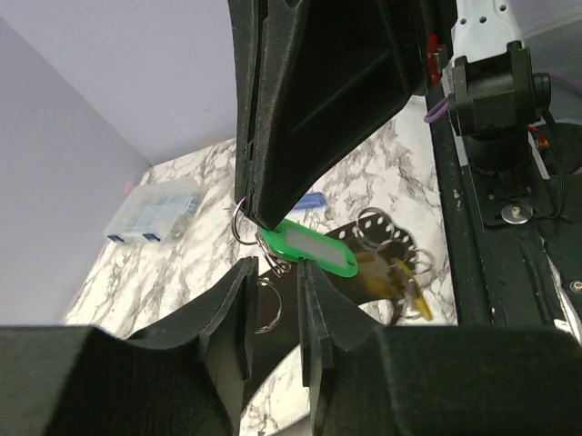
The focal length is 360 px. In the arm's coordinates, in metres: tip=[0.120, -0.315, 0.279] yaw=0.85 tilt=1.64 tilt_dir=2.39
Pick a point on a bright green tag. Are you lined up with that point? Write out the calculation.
Bright green tag: at (292, 241)
Where the gripper would land if it went straight down: (420, 426)
Gap right in the picture ≈ 0.008 m (measured in the arm's xy plane; from this camera angle, the point appears left of the landing spot)
Gap up in the picture ≈ 0.011 m
Picture right, in the arm's axes = (cos(yaw), sin(yaw)) = (cos(0.85), sin(0.85)) = (0.660, 0.751)
Picture up, in the arm's axes = (-sin(yaw), cos(yaw)) = (-0.751, 0.660)
Move = gap right × picture right + gap up × picture up = 0.008 × (0.660, 0.751) + 0.011 × (-0.751, 0.660) = (-0.003, 0.013) m
Target = tip + move = (0.120, -0.315) + (-0.003, 0.013) = (0.117, -0.302) m
Distance to move = √((-0.003)² + 0.013²) = 0.013 m
Lined up (within 0.02 m)? 0.013 < 0.02, so yes
